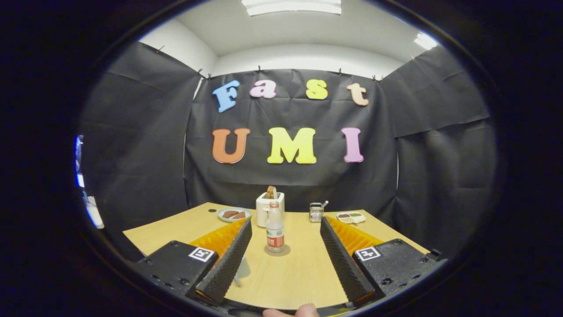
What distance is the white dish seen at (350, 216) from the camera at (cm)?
70.3 centimetres
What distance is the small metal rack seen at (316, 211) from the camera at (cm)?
71.6 centimetres
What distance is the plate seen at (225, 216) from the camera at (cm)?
67.4 centimetres
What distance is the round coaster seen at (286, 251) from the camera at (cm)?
40.4 centimetres
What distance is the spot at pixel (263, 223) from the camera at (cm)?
60.8 centimetres
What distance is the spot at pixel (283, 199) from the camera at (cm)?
70.0 centimetres
